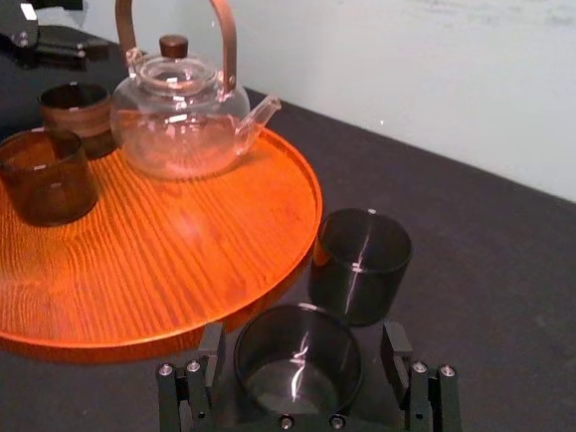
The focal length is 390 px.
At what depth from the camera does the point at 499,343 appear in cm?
28.0

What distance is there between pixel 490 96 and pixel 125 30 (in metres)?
0.394

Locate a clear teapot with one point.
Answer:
(176, 116)

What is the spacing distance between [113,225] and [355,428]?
28.7cm

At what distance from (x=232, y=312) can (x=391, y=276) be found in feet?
0.357

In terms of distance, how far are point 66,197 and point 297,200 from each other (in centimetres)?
20.5

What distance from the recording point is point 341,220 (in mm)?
301

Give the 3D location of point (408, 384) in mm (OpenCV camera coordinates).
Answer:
(46, 65, 149)

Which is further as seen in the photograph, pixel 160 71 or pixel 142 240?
pixel 160 71

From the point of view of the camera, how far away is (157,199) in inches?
14.75

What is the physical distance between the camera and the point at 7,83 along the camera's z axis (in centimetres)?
55.9

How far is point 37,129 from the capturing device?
13.45 inches

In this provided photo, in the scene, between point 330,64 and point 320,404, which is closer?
point 320,404

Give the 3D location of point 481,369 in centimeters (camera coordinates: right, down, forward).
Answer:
(13.2, 10.5, 26.4)

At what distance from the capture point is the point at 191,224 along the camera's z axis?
35.0 centimetres

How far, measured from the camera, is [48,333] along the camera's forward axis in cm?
25.6

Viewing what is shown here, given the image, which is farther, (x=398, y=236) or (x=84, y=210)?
(x=84, y=210)

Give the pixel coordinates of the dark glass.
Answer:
(297, 365)

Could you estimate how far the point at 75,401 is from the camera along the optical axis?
22.8cm

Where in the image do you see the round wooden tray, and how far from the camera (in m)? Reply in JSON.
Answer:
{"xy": [168, 261], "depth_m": 0.314}
